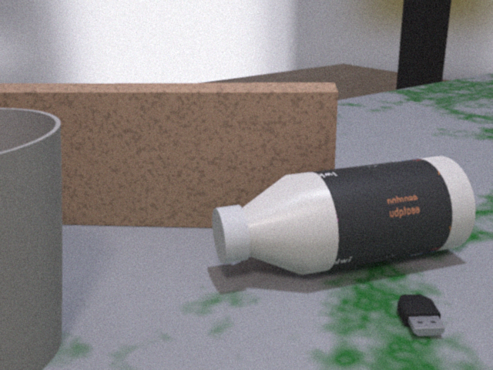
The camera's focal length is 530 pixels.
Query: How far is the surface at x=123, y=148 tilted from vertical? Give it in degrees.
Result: 0
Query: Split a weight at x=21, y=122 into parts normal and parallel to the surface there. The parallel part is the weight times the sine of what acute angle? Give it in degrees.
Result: 84
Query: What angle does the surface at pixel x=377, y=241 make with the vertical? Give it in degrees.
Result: 7
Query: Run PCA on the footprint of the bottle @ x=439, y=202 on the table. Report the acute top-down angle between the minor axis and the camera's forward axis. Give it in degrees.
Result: 17
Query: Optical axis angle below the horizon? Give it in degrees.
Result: 21
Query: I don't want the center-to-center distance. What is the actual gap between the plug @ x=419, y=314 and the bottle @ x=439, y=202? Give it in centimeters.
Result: 2.9
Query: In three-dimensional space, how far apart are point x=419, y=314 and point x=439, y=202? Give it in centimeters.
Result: 6.9
